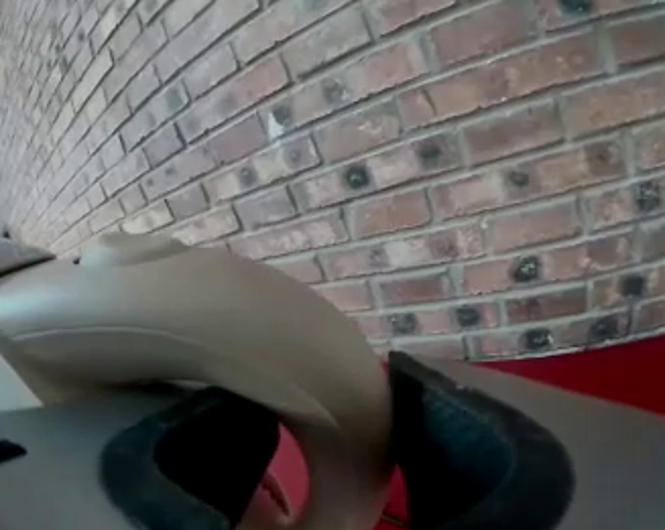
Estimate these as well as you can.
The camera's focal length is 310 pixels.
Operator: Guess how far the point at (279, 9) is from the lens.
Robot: 30.6 cm
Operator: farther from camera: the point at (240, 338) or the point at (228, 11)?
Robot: the point at (228, 11)
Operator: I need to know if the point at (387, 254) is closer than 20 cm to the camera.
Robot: no
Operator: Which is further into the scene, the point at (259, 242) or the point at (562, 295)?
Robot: the point at (259, 242)
